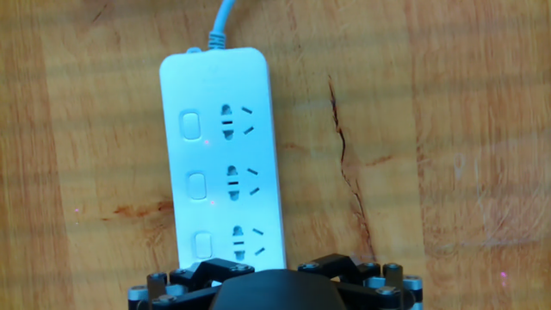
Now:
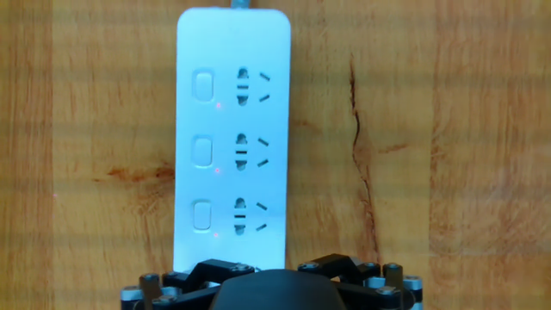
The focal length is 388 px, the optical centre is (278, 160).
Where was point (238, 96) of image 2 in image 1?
[224, 131]
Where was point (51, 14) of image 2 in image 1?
[44, 69]
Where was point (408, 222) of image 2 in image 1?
[401, 229]
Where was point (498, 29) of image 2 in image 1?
[472, 33]
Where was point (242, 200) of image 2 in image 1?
[239, 227]
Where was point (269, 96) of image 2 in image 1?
[252, 127]
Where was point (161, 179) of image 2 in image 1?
[163, 212]
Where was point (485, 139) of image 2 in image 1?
[469, 142]
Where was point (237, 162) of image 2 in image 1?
[230, 192]
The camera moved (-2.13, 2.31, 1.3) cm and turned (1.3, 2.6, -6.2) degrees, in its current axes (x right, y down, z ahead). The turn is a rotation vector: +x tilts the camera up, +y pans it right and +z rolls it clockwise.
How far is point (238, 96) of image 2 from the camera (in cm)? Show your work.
Match in image 1: (224, 131)
Lens distortion: small
Without the rotation = (224, 131) rotated by (-1.3, -2.6, 6.2) degrees = (209, 133)
Shift in y = 133 - 96 = 37 px
Pixels from centre = 133 - 160 = -27 px
Depth = (focal length * move down - pixels from centre * move ahead) / shift = (388 * 2.31 - (-27) * 1.3) / 37 = (896.28 - (-35.1)) / 37 = 931.38 / 37 = 25.2 cm
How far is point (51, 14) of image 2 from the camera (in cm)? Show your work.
Match in image 1: (44, 69)
Lens distortion: small
Without the rotation = (44, 69) rotated by (-1.3, -2.6, 6.2) degrees = (32, 50)
Shift in y = 50 - 14 = 36 px
Pixels from centre = 50 - 160 = -110 px
Depth = (focal length * move down - pixels from centre * move ahead) / shift = (388 * 2.31 - (-110) * 1.3) / 36 = (896.28 - (-143)) / 36 = 1039.28 / 36 = 28.9 cm
